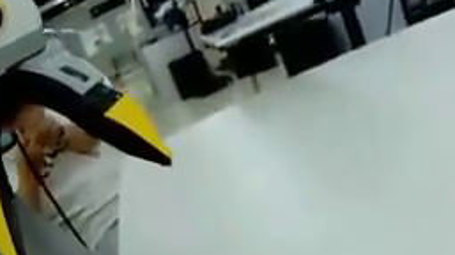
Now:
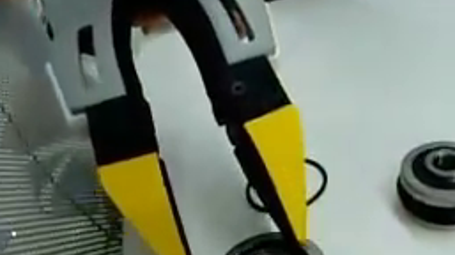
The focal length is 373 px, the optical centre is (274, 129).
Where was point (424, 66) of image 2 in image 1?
[408, 191]
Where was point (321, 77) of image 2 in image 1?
[301, 220]
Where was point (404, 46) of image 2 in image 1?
[386, 161]
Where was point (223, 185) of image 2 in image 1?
out of view
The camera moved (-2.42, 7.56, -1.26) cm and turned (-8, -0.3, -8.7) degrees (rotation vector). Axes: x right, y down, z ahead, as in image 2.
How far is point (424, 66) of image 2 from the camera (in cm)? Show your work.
In image 1: (408, 191)
Lens distortion: too large to triangulate
Depth by eye ≈ 28.5 cm
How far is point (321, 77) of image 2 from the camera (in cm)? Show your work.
In image 1: (301, 220)
Lens distortion: small
Without the rotation = (301, 220) rotated by (8, 0.3, 8.7) degrees = (292, 170)
Disparity in y = 170 - 77 = 93 px
Pixels from centre = 170 - 129 = 41 px
Depth = (focal length * move down - pixels from centre * move ahead) / disparity = (373 * 7.56 - 41 * (-1.26)) / 93 = (2819.88 - (-51.66)) / 93 = 2871.54 / 93 = 30.9 cm
